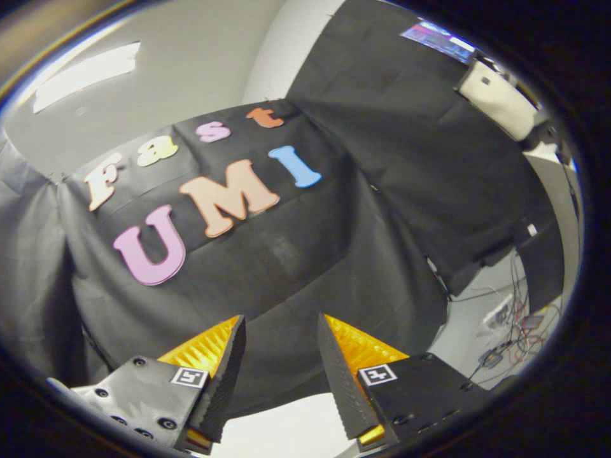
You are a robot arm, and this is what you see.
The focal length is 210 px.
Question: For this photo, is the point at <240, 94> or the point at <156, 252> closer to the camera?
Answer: The point at <156, 252> is closer.

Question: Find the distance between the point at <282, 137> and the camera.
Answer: The point at <282, 137> sits about 108.6 cm away.

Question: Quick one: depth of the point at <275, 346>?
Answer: Close to 59.3 cm.

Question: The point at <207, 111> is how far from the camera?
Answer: Maybe 197.4 cm.

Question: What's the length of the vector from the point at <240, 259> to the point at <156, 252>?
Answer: 33.1 cm or so.

